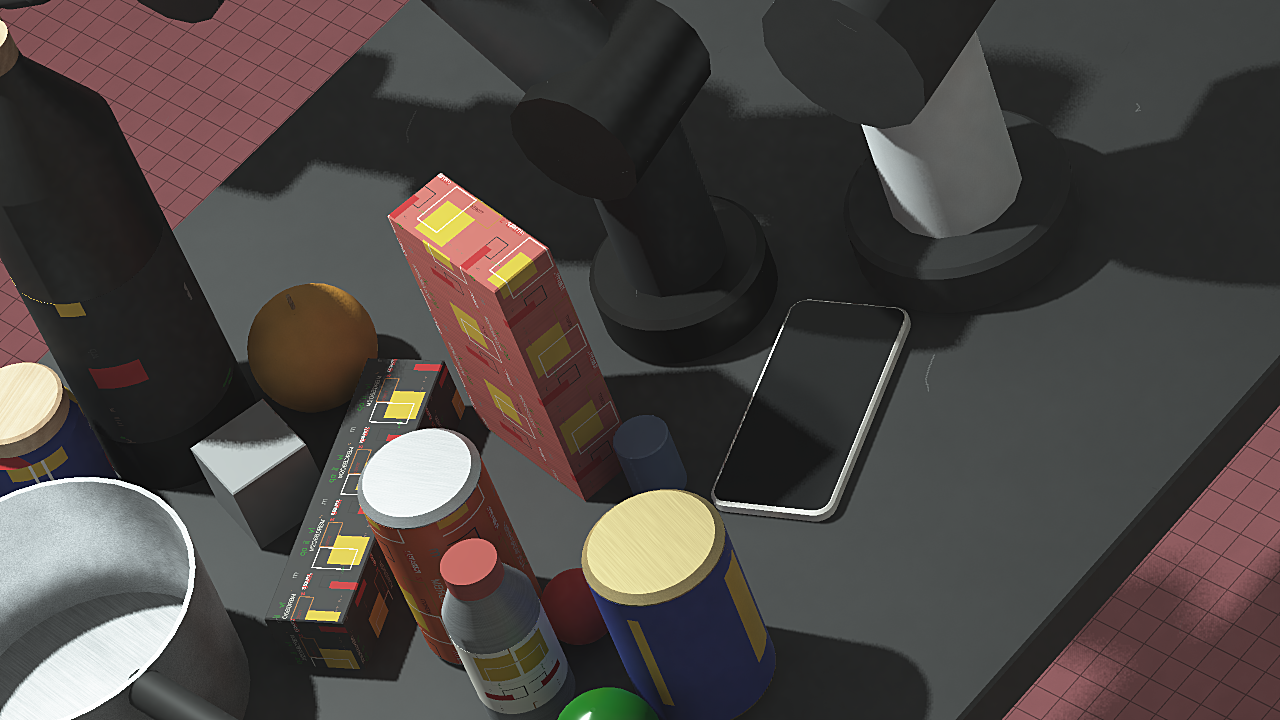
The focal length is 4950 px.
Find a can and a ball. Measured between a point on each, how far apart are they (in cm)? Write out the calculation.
Can: at (679, 606), depth ≈ 244.0 cm
Ball: at (573, 608), depth ≈ 254.5 cm
Difference in the image plane ≈ 5.4 cm
Depth difference = 254.5 - 244.0 = 10.5 cm
Total distance = sqrt(difference in the image plane^2 + depth difference^2) = sqrt(5.4^2 + 10.5^2) = 11.8 cm
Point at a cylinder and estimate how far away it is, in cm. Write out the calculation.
Location: (648, 455)
Edge pixels: (622, 468), (674, 446)
Size in pixels = sqrt((674 - 622)^2 + (468 - 446)^2) = 56 px
True size ≈ 3.0 cm
Depth = focal length * true size / size in pixels = 4950 * 3.0 / 56 = 265.2 cm
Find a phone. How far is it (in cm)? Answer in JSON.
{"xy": [811, 410], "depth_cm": 262.7}
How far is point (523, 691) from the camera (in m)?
2.522
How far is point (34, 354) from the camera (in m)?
4.236
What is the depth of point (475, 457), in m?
2.515
